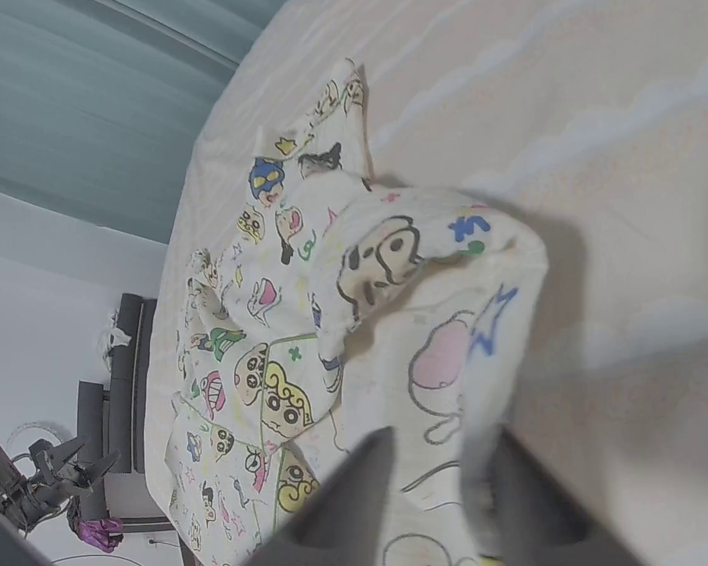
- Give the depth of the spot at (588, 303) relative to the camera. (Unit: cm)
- Close to 8.4 centimeters.
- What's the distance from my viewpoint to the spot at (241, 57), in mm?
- That's 1235 millimeters.
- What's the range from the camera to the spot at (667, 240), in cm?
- The camera is 6.6 centimeters from the spot at (667, 240).
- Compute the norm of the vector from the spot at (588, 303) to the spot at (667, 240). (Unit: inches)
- Close to 1.3 inches.
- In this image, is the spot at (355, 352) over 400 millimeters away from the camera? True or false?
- False.
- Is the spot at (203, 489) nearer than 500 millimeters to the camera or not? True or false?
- True.
